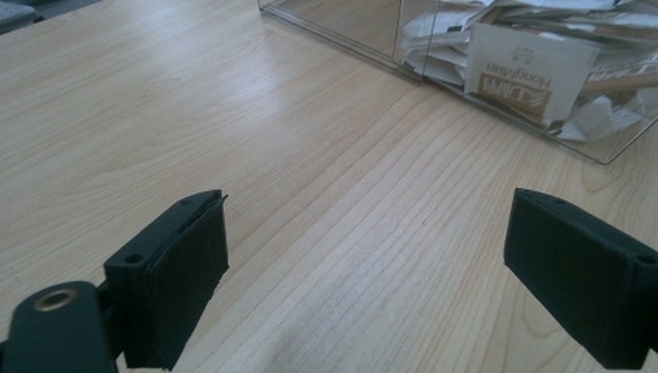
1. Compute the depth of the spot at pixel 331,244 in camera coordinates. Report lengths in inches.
Its depth is about 6.8 inches.
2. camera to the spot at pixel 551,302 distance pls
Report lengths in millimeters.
It's about 82 millimeters away.
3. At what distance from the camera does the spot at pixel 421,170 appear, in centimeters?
Close to 20.5 centimeters.
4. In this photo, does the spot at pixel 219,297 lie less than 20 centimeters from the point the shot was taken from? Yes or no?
yes
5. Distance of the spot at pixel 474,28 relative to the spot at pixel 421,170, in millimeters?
They're about 93 millimeters apart.
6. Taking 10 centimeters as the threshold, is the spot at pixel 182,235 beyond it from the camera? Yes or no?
no
